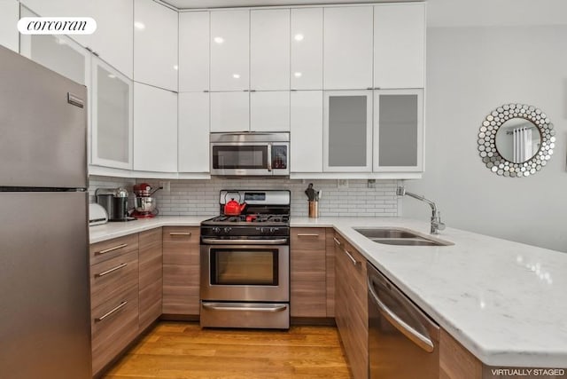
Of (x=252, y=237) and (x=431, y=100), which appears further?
(x=431, y=100)

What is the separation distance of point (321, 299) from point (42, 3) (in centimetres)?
268

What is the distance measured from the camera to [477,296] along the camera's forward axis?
2.28 feet

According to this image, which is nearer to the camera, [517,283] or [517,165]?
[517,283]

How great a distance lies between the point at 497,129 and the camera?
2.85 m

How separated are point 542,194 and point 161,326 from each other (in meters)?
3.84

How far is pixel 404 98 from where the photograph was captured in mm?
2525

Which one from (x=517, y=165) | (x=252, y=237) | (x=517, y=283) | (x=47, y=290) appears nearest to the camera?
(x=517, y=283)

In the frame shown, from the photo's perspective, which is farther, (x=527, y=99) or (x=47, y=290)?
(x=527, y=99)

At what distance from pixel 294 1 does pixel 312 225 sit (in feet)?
6.55

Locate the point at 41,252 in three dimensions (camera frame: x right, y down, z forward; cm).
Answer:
(-88, 23, 103)

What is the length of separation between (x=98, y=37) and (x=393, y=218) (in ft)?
9.35

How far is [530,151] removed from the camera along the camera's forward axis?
9.30ft

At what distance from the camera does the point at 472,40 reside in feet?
9.46

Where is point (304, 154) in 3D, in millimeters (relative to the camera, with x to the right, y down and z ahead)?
(191, -318, 2607)

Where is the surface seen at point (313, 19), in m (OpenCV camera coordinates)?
(0.27, -1.54, 2.56)

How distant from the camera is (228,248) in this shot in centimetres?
232

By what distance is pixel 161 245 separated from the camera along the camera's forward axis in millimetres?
2393

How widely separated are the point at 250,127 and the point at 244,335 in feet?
5.81

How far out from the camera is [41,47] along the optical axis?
62.0 inches

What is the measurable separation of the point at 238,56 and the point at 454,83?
2.17 metres

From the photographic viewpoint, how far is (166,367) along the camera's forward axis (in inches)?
73.3

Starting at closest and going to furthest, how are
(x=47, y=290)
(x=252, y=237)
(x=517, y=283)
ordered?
(x=517, y=283) < (x=47, y=290) < (x=252, y=237)
